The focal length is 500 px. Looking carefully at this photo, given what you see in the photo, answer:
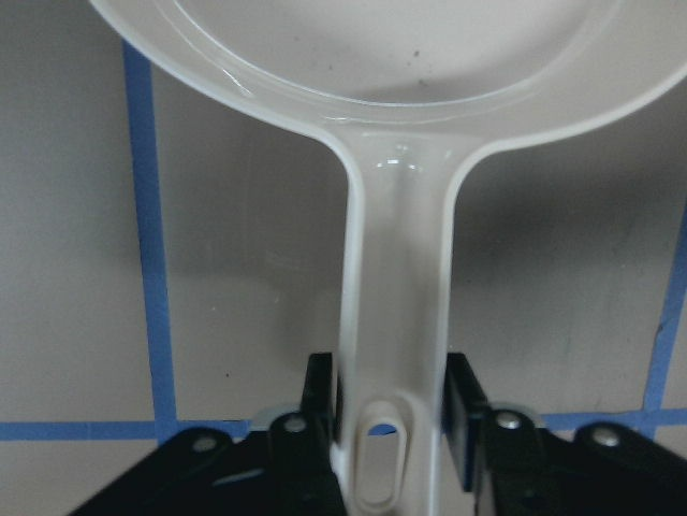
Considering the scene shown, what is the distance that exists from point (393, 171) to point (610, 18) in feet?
0.367

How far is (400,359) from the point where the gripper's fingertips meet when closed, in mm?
11

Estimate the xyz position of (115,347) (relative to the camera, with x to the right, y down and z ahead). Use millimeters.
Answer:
(-104, 40, 221)

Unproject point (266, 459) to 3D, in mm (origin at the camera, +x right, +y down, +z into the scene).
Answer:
(-17, 40, 99)

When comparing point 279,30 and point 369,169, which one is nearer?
point 369,169

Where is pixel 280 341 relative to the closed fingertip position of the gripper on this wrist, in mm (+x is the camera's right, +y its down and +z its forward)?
(-44, -1, 67)

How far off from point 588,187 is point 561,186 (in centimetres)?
1.2

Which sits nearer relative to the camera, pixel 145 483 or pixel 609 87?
pixel 145 483

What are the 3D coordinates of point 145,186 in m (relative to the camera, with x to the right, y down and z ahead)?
(-0.084, -0.029, 0.204)

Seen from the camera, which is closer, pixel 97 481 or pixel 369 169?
pixel 369 169

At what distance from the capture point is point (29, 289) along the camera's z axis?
211mm

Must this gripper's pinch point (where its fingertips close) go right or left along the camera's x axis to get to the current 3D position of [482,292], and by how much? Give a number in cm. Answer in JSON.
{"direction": "right", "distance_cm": 4.8}

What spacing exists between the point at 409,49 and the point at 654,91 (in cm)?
8.7

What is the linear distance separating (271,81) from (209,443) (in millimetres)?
138

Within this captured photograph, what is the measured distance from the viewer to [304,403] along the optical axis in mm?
122

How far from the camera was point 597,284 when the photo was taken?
23.1cm

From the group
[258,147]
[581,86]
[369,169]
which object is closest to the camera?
[369,169]

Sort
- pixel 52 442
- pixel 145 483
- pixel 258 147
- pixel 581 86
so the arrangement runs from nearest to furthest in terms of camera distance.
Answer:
pixel 145 483 → pixel 581 86 → pixel 258 147 → pixel 52 442

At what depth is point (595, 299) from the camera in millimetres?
233

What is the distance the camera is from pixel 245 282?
0.714ft

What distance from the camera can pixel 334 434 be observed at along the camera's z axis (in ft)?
0.483

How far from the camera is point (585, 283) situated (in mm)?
230

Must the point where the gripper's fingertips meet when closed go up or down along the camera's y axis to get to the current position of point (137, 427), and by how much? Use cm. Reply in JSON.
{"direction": "down", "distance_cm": 4.0}

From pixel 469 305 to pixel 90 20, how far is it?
192mm

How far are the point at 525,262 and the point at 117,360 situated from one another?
187 millimetres

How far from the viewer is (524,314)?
0.762ft

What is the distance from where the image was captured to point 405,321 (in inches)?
5.99
